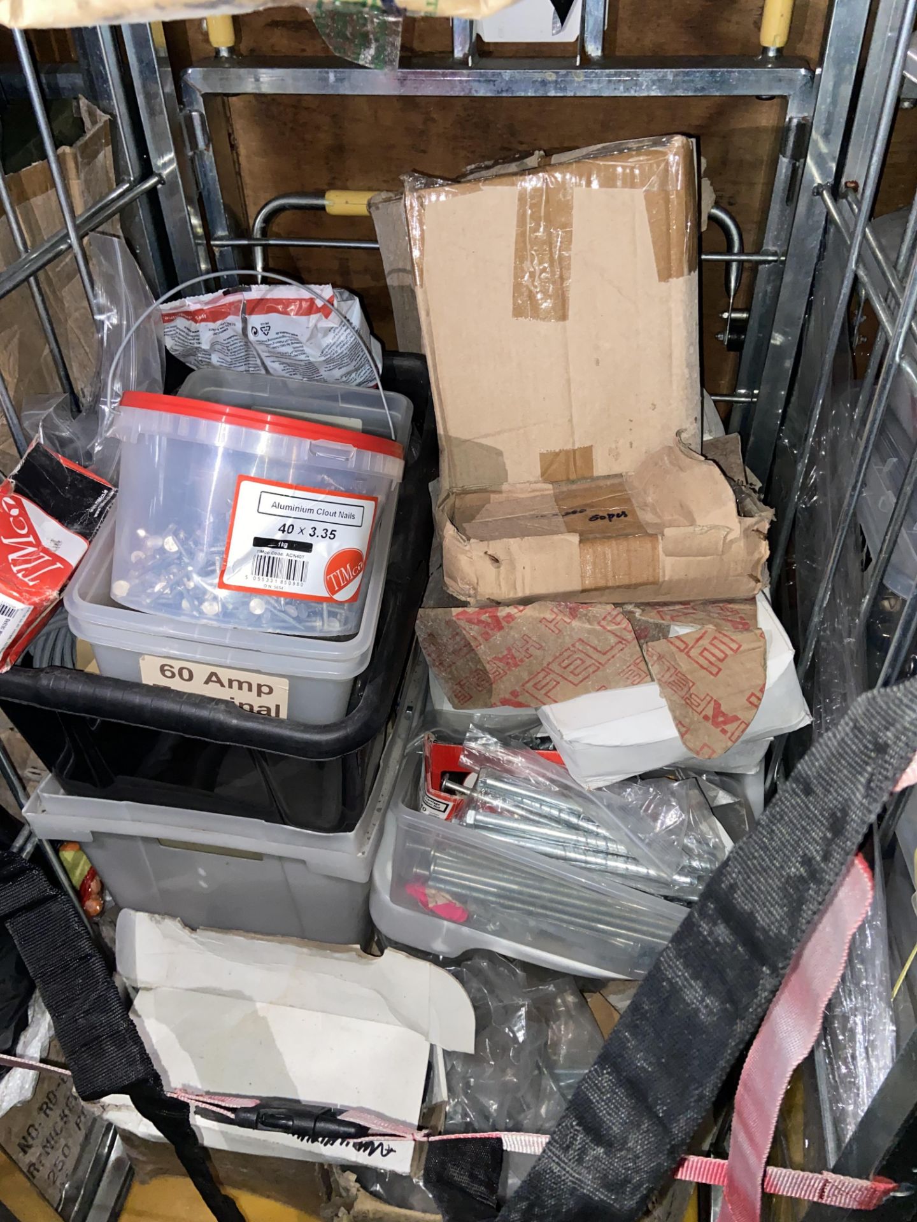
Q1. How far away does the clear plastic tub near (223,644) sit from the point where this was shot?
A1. About 0.774 m.

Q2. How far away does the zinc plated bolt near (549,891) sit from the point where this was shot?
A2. About 0.859 m.

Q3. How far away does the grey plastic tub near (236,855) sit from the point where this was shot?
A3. About 0.897 m.

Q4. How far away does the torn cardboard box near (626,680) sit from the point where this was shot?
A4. About 0.830 m.

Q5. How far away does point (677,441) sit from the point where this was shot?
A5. About 0.897 m.

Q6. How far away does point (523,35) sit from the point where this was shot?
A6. About 0.903 m.

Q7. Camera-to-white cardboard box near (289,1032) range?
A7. About 0.906 m.

